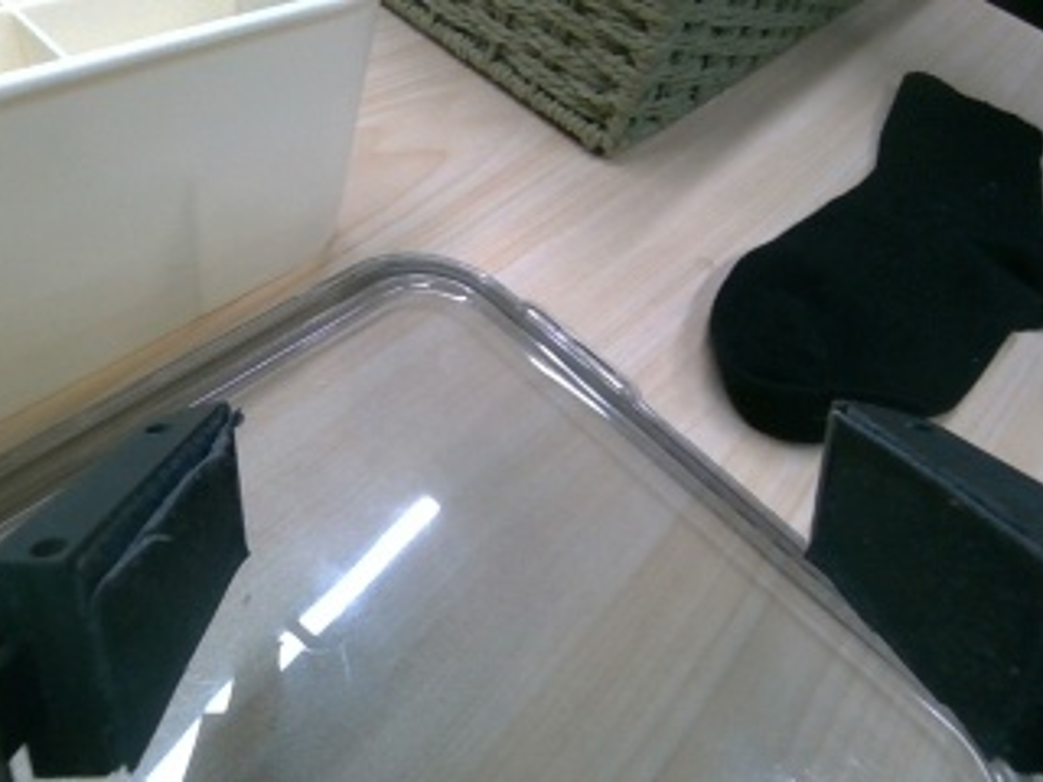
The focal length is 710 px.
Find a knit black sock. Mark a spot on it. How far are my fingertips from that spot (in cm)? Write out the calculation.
Where the fingertips would meet: pixel (521, 438), depth ≈ 11.4 cm
Knit black sock: pixel (868, 307), depth ≈ 22.7 cm
Ahead = object depth − fingertip depth = 22.7 − 11.4 = 11.3 cm
Right of the fingertips ≈ 12.2 cm
Down from the fingertips ≈ -3.4 cm
Distance = √(ahead² + right² + down²) = √(11.3² + 12.2² + (-3.4)²) = 17.0 cm
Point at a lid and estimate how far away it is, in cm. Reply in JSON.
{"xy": [523, 607], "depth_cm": 15.2}
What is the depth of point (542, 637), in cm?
14.9
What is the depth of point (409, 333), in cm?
18.7
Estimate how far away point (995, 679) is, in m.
0.07
